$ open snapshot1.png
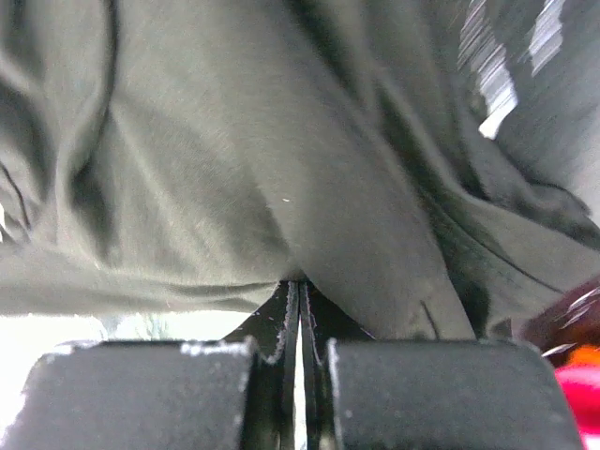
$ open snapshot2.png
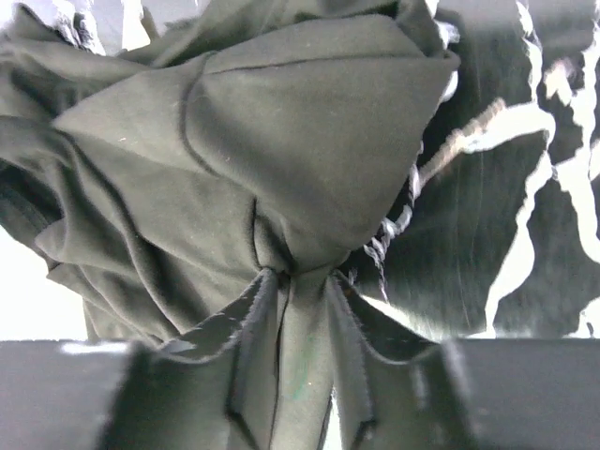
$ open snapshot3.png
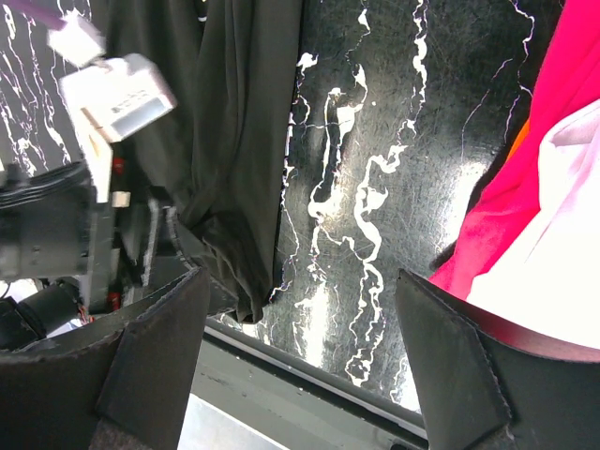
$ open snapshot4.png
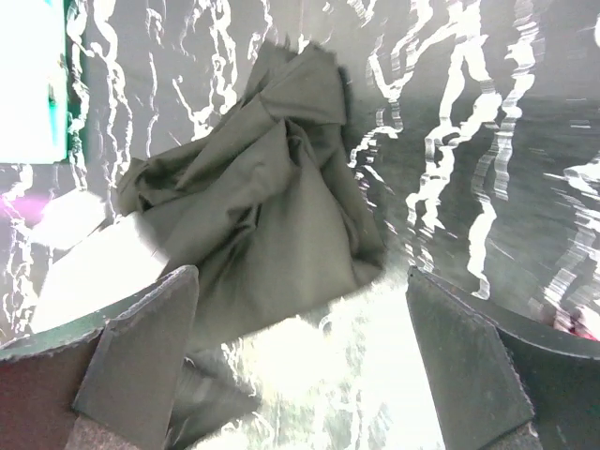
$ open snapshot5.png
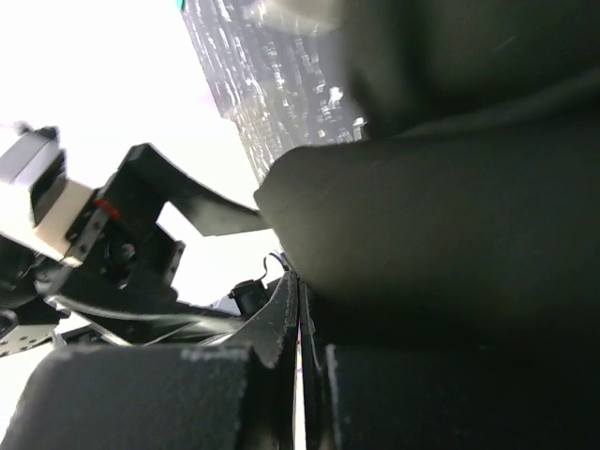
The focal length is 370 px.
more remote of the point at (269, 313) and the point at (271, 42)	point at (271, 42)
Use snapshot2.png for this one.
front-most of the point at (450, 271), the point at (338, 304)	point at (338, 304)
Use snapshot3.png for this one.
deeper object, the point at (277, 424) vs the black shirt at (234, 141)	point at (277, 424)
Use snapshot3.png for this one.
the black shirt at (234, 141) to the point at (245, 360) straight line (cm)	27
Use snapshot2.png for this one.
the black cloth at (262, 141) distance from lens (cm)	14
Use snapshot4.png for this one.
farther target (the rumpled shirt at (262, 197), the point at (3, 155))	point at (3, 155)
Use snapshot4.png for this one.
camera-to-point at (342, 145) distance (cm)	30
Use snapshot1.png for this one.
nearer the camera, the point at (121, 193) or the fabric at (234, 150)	fabric at (234, 150)
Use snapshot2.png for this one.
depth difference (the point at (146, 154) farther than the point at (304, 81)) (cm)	5
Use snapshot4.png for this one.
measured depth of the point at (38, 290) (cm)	46
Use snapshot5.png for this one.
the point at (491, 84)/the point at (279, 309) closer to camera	point at (279, 309)
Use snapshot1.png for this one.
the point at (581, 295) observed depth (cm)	13
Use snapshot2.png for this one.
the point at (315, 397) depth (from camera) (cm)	18
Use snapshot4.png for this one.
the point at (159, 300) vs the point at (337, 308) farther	point at (337, 308)
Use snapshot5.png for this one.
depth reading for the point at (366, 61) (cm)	20
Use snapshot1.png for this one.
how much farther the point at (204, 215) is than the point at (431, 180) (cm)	2
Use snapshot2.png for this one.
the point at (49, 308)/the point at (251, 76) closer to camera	point at (251, 76)
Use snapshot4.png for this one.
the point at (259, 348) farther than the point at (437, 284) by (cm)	25
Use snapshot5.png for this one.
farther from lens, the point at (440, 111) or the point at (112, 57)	point at (112, 57)
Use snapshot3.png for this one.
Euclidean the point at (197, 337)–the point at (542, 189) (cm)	17
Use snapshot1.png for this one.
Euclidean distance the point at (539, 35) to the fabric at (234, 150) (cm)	9
